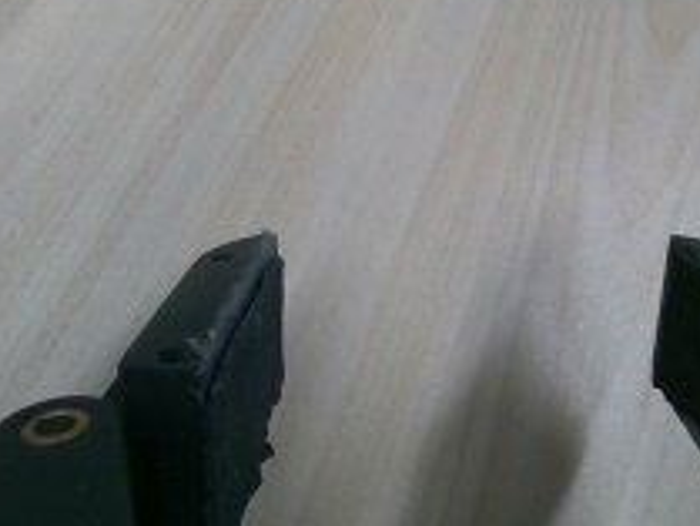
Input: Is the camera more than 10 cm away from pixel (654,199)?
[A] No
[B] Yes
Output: B
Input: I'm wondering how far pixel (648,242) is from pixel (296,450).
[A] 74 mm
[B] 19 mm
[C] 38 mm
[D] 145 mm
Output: A
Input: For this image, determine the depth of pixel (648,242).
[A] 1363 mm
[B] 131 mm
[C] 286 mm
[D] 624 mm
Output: B
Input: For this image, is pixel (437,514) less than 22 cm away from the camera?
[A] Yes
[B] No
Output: A
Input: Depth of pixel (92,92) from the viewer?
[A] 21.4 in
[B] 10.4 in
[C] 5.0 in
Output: C
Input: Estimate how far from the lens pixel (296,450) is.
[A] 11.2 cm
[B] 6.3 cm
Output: A
